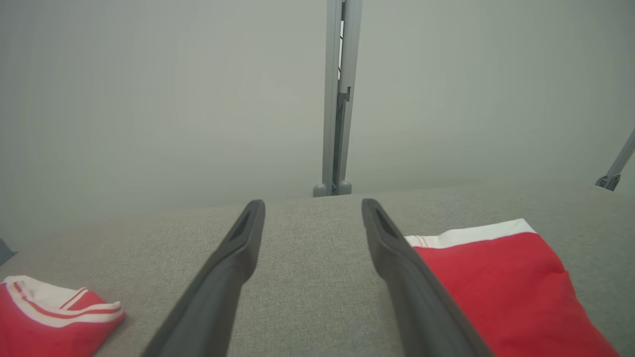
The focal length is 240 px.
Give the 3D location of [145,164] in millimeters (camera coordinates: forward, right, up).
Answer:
(607, -440, 63)

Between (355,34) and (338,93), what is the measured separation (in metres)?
0.13

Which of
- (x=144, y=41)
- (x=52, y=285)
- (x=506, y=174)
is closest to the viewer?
(x=52, y=285)

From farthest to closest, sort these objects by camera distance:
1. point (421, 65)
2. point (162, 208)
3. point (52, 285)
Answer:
point (162, 208)
point (421, 65)
point (52, 285)

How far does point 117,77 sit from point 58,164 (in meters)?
0.29

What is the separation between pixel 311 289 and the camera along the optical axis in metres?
0.24

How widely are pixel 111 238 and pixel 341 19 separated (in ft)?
1.93

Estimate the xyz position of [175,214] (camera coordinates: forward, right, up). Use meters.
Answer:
(0.379, -0.225, -0.041)

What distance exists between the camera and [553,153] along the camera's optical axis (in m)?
0.77

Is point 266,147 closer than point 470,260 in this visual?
No

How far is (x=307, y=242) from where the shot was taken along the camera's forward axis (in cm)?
30.7

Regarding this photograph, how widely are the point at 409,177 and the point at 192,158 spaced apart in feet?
2.04

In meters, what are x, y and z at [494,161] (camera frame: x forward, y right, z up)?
(0.757, 0.556, 0.088)

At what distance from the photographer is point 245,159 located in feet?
2.11

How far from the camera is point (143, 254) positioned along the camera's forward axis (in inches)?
11.50

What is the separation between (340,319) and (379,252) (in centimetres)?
16.1

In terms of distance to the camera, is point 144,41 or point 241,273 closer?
point 241,273

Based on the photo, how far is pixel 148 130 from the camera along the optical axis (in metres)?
0.57

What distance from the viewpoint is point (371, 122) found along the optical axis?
65.3 centimetres

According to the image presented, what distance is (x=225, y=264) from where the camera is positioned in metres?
0.07

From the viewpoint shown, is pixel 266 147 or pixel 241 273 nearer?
pixel 241 273

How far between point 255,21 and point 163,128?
32.4 cm

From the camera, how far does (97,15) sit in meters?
0.44
